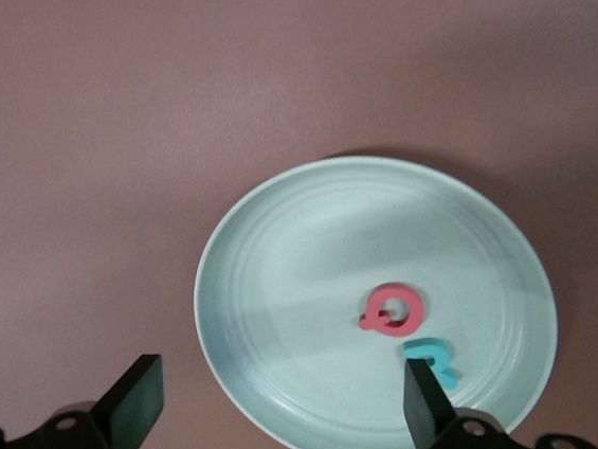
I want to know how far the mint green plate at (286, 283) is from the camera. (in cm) 25.6
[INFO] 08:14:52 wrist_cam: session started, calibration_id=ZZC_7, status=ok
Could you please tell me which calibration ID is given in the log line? ZZC_7
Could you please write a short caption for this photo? Toy letters on a round plate
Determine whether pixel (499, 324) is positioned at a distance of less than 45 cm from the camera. Yes.
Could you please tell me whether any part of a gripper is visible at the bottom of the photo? Yes, two dark fingers
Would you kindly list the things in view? A pale mint plate, a pink letter-like piece, a blue letter- or number-like piece and two dark gripper fingers are visible on or above a brownish-pink surface.
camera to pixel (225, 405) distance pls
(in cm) 30.4
